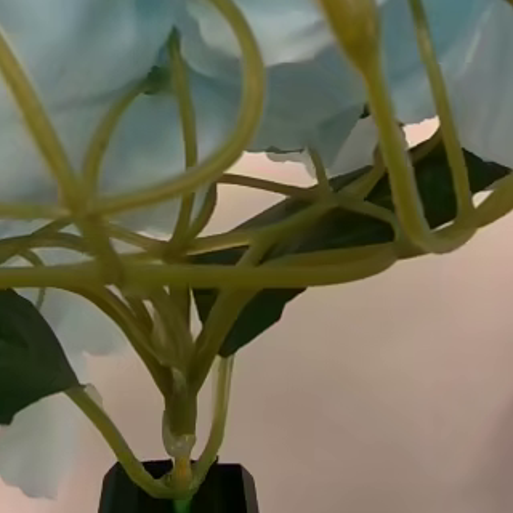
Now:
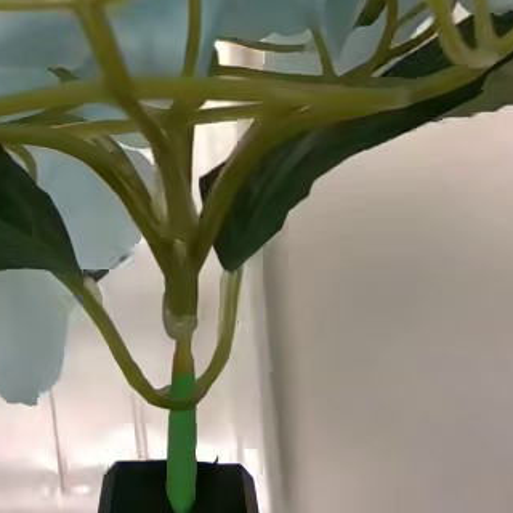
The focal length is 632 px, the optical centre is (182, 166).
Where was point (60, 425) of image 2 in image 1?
out of view
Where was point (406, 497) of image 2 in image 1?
out of view
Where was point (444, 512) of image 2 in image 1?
out of view
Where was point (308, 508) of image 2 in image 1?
out of view
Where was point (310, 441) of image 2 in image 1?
out of view
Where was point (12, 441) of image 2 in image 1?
out of view
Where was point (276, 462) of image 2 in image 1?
out of view
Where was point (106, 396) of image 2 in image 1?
out of view
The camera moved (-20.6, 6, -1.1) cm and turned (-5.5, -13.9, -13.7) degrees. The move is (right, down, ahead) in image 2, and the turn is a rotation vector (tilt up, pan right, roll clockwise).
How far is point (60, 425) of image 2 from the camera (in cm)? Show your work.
Match in image 1: out of view, so can't triangulate
Estimated depth ≈ 35.5 cm
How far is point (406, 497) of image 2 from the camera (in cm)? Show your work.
Match in image 1: out of view, so can't triangulate
Estimated depth ≈ 33.8 cm
